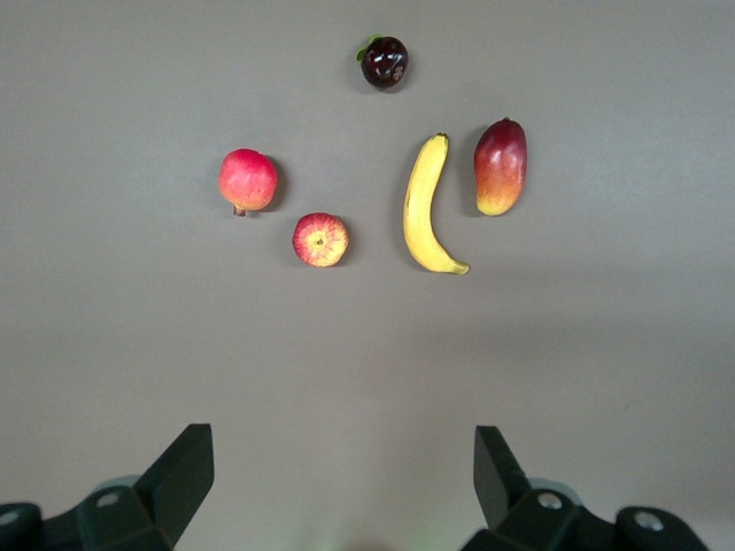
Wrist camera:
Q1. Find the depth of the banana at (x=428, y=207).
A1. It's roughly 0.597 m from the lens.

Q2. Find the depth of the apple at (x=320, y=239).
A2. It's roughly 0.580 m from the lens.

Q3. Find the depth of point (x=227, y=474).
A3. It's roughly 0.701 m from the lens.

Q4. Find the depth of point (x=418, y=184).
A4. It's roughly 0.586 m from the lens.

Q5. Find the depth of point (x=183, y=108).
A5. It's roughly 0.618 m from the lens.

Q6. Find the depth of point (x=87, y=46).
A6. It's roughly 0.610 m from the lens.

